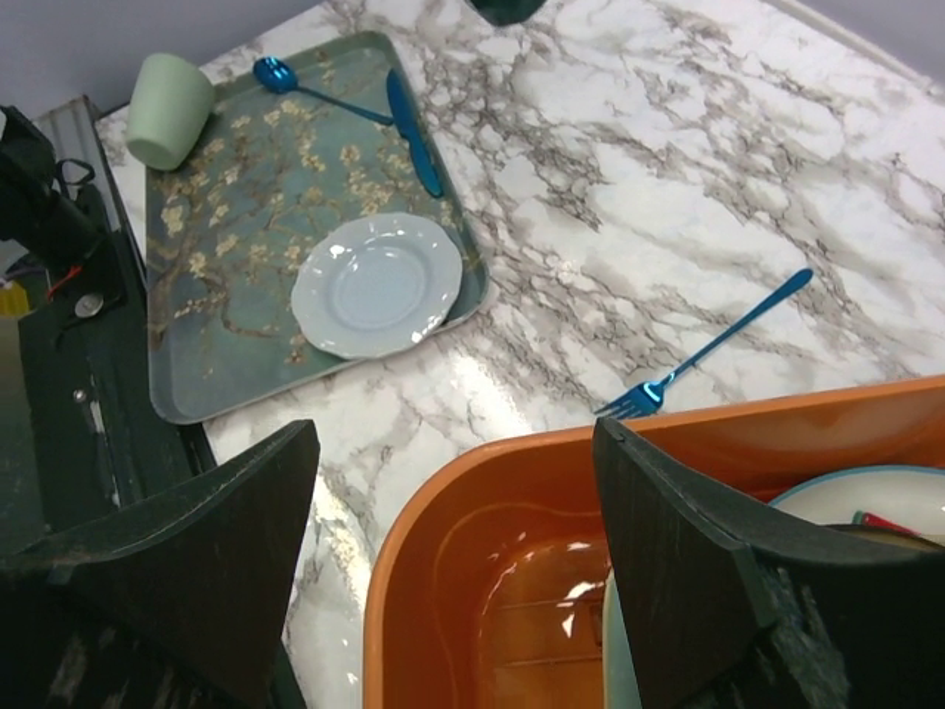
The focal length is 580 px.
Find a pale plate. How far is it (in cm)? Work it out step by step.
Pixel: (375, 288)
Opposite edges: (310, 341), (443, 230)
Size in pixels = √((443 − 310)² + (341 − 230)²) = 173 px
Physical size ≈ 14.7 cm
Depth = focal length × physical size ÷ size in pixels = 580 × 14.7 ÷ 173 = 49.3 cm
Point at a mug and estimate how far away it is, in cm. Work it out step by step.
Pixel: (172, 99)
Opposite edges: (147, 164), (186, 60)
Size in pixels = √((186 − 147)² + (164 − 60)²) = 111 px
Physical size ≈ 12.5 cm
Depth = focal length × physical size ÷ size in pixels = 580 × 12.5 ÷ 111 = 65.3 cm
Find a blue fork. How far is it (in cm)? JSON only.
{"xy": [644, 399], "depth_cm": 42.4}
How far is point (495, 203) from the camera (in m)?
0.546
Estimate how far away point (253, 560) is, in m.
0.107
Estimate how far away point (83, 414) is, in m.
0.512
